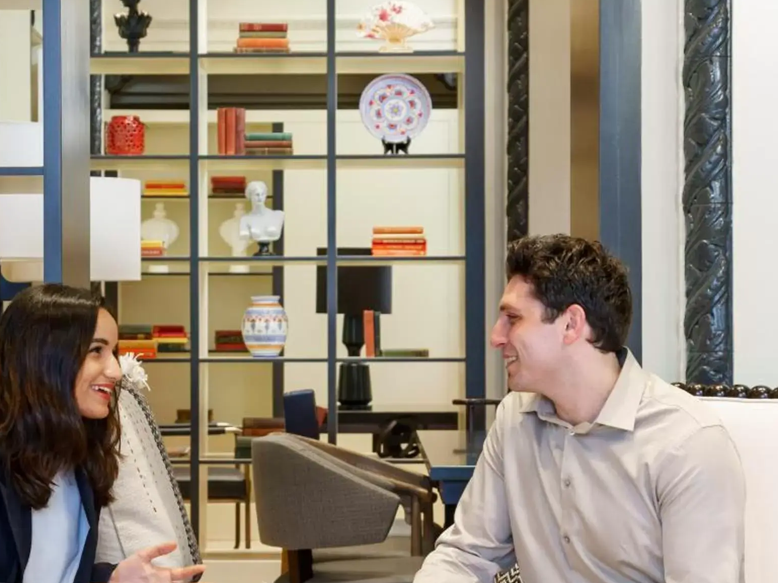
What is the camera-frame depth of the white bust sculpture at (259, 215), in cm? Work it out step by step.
Edges: (264, 182), (258, 253)
Real size across the view ≈ 32.3 cm
Size in the image = √((264 - 258)² + (253 - 182)²) = 71 px
Focal length ≈ 1580 px
Distance from the camera = focal length · real size / size in the image = 1580 · 32.3 / 71 = 718.8 cm
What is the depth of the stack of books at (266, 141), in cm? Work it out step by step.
Edges: (244, 143), (293, 143)
Real size across the view ≈ 21.5 cm
Size in the image = 293 - 244 = 49 px
Distance from the camera = focal length · real size / size in the image = 1580 · 21.5 / 49 = 693.3 cm
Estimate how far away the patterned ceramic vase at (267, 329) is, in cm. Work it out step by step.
Edges: (264, 295), (264, 356)
Real size across the view ≈ 27.3 cm
Size in the image = 356 - 295 = 61 px
Distance from the camera = focal length · real size / size in the image = 1580 · 27.3 / 61 = 707.1 cm
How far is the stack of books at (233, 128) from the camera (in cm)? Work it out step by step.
Edges: (231, 107), (231, 155)
Real size across the view ≈ 21.4 cm
Size in the image = 155 - 107 = 48 px
Distance from the camera = focal length · real size / size in the image = 1580 · 21.4 / 48 = 704.4 cm
